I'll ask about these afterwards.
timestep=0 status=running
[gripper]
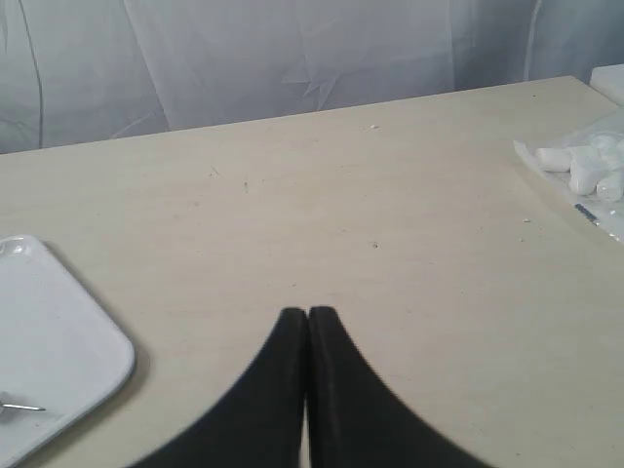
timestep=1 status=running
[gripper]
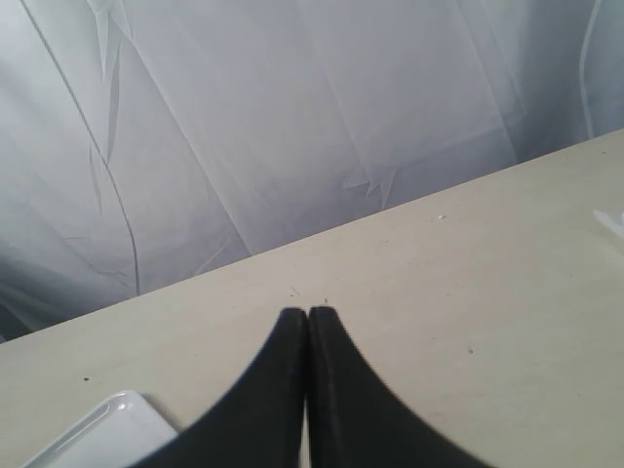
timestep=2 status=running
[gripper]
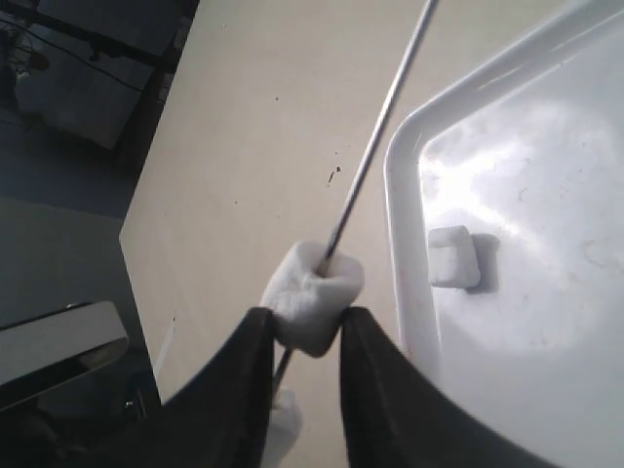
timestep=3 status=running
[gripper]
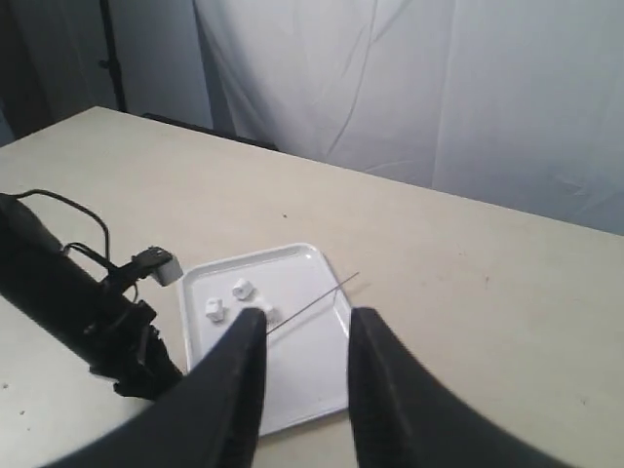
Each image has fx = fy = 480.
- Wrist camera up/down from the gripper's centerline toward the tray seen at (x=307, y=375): down
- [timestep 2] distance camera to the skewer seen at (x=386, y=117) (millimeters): 283
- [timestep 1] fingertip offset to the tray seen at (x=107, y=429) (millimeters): 195 to the left, 291 down and 271 forward
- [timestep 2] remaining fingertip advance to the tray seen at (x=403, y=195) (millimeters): 139
